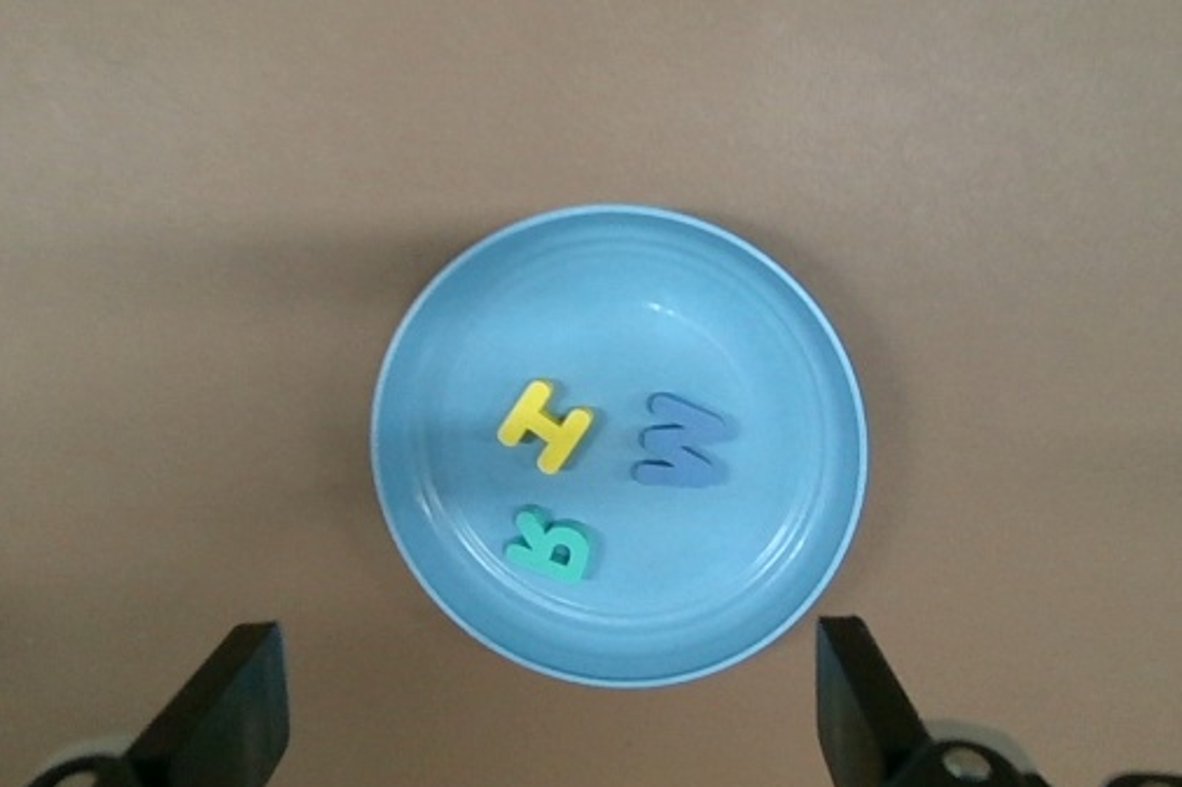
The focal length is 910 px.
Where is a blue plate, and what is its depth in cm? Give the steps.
Pixel: (692, 521)
Edges: (372, 446), (865, 446)
Span in pixels = 865 - 372 = 493 px
Physical span: about 19.6 cm
Distance = focal length * physical span / span in pixels = 910 * 19.6 / 493 = 36.2 cm
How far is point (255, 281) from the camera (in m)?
0.391
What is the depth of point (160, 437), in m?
0.405
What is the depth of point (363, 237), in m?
0.383
